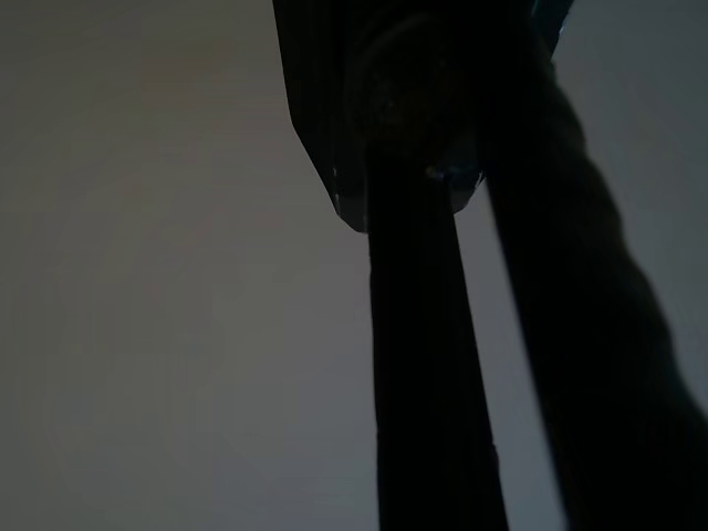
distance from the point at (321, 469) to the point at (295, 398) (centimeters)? 6.8
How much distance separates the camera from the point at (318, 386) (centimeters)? 42.5
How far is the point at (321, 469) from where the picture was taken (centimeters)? 39.9
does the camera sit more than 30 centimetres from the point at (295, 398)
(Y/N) Y
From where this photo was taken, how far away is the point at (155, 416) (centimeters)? 41.3
